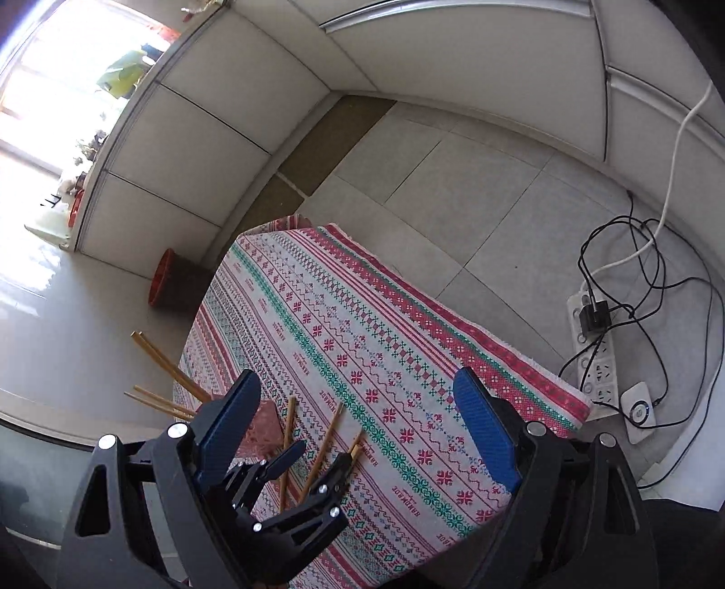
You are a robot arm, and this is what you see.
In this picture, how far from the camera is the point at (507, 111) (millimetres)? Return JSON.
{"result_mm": 427}
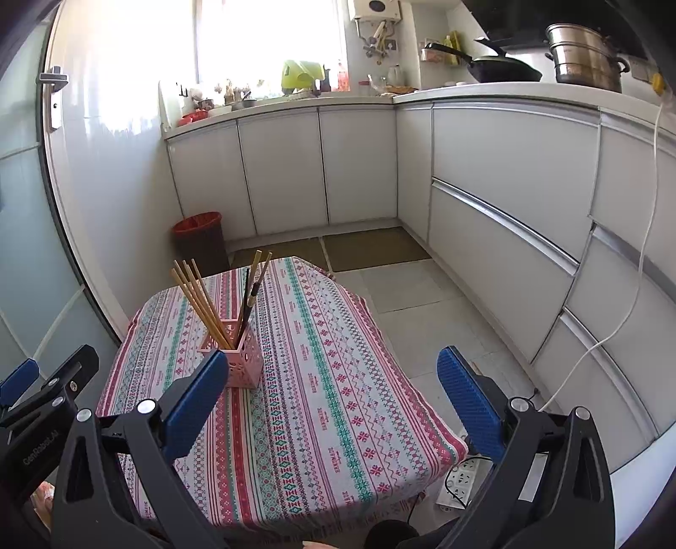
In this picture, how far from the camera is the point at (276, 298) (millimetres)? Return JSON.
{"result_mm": 611}
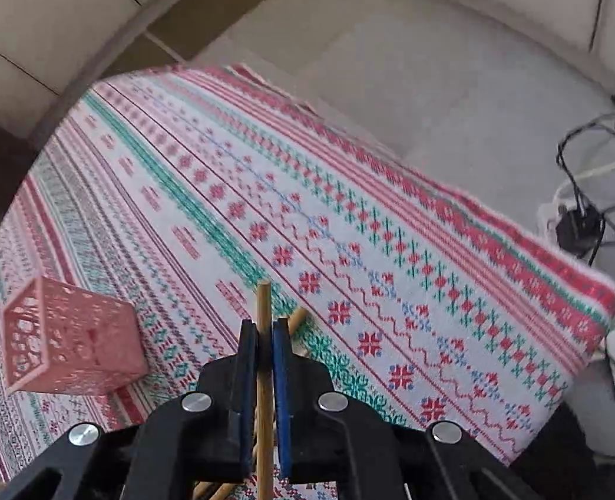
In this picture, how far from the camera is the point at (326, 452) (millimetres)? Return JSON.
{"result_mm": 70}
